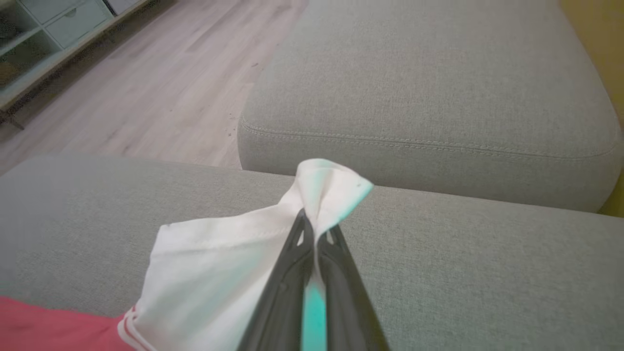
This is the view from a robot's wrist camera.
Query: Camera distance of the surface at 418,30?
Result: roughly 0.389m
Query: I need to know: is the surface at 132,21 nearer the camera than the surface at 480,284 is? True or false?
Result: false
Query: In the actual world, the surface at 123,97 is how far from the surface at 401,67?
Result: roughly 1.667m
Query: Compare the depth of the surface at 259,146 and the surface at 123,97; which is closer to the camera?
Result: the surface at 259,146
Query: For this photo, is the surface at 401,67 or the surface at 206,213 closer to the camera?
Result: the surface at 206,213
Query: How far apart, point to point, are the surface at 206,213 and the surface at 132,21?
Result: roughly 2.504m
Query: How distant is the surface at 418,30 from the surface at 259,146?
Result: roughly 0.324m
